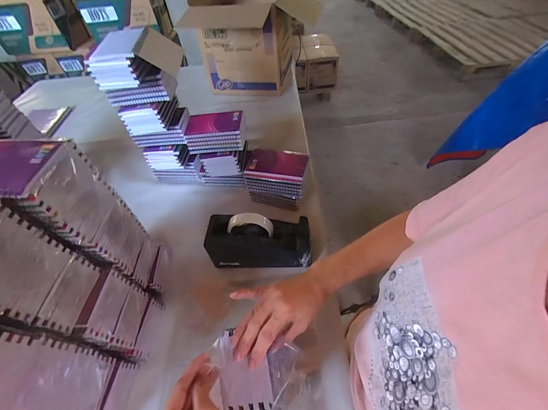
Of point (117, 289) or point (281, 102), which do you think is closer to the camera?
point (117, 289)

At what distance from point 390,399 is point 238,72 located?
1011 millimetres

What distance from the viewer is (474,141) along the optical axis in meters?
1.282

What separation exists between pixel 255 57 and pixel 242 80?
136 millimetres

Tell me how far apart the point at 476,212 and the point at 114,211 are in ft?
1.452

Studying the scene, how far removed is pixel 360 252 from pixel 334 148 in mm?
1660

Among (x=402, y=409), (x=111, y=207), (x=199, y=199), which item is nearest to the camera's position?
(x=402, y=409)

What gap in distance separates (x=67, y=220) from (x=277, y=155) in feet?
1.324

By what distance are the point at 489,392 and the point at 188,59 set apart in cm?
193.5

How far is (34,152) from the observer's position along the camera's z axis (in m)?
0.287

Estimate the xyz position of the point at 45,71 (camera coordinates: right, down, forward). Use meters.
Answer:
(-1.420, -0.828, 1.614)

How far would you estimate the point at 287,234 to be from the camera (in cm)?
49.3

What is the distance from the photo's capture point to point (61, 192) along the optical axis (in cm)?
29.4

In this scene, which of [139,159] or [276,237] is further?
[139,159]

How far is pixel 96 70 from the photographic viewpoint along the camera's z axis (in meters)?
0.479

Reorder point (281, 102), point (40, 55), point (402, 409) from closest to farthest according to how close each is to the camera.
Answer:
point (402, 409) < point (281, 102) < point (40, 55)

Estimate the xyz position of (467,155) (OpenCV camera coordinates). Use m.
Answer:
(1.075, -0.277, 1.441)

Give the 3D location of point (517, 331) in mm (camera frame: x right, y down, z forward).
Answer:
(153, 80, 164)

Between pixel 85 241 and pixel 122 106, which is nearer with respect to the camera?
pixel 85 241

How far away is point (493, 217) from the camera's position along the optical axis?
206 millimetres

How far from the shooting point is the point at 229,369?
31.5 centimetres

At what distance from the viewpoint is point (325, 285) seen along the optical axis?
36.3 centimetres

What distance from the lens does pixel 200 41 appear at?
0.871m
